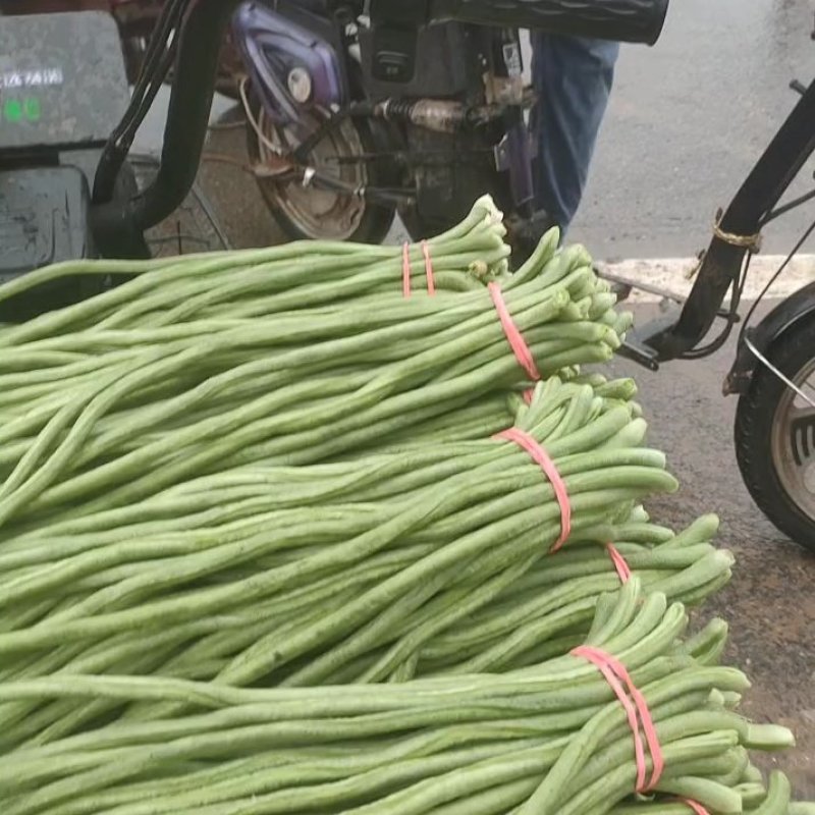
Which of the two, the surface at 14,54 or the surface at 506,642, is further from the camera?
the surface at 14,54

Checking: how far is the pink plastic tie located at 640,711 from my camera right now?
0.858 metres

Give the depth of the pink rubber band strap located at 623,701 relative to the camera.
0.857 metres

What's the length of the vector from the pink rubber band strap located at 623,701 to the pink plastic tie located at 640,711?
0.010 metres

